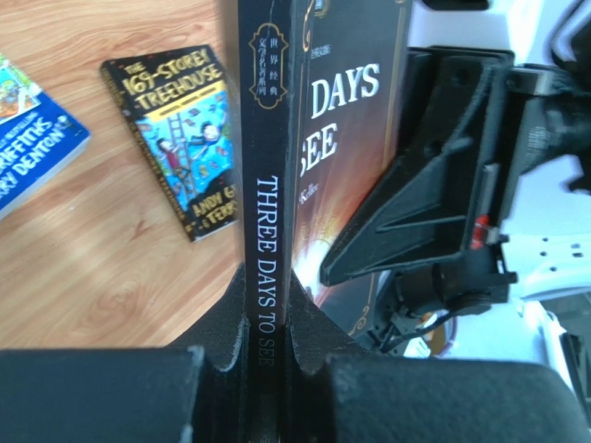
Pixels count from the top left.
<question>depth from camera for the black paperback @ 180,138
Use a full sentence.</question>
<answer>The distance from the camera to the black paperback @ 180,138 is 40.0 cm.</answer>
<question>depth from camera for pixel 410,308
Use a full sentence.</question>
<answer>The distance from the camera to pixel 410,308 is 54.4 cm.</answer>
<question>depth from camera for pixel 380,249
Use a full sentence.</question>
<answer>The distance from the camera to pixel 380,249 is 20.3 cm.</answer>
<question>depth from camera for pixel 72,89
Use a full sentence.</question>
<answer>The distance from the camera to pixel 72,89 is 36.4 cm.</answer>
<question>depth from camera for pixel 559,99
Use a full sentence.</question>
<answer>The distance from the camera to pixel 559,99 is 22.3 cm.</answer>
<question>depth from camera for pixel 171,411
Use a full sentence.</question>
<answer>The distance from the camera to pixel 171,411 is 3.0 cm.</answer>
